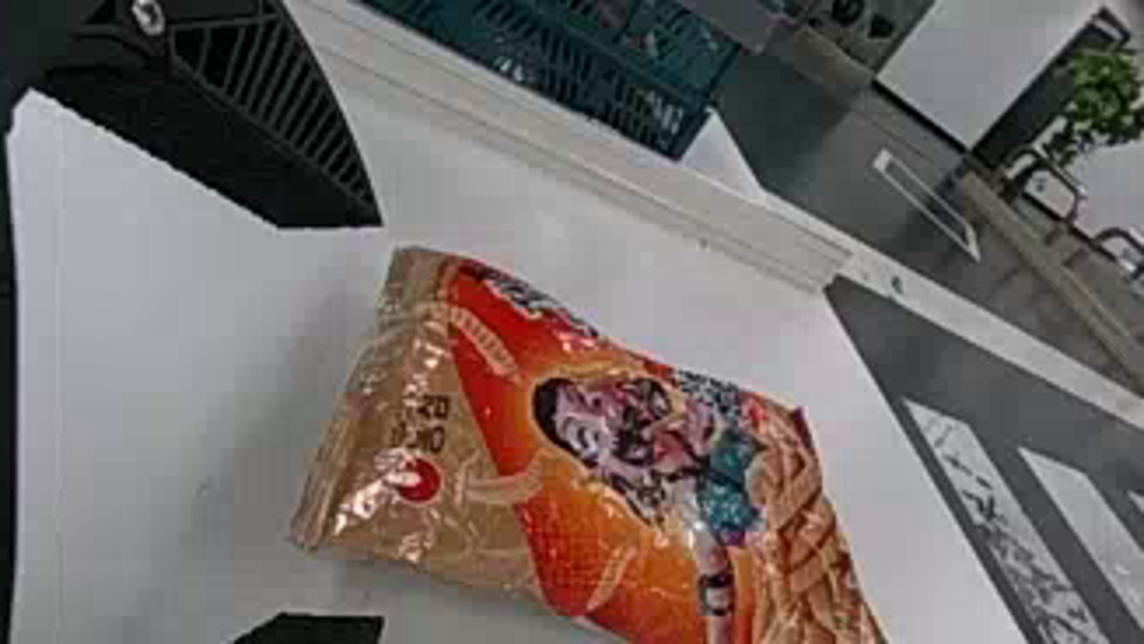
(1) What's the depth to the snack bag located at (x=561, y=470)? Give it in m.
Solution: 0.241 m from the camera.
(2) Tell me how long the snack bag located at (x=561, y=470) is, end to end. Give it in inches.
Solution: I'd put the snack bag located at (x=561, y=470) at 7.8 in.
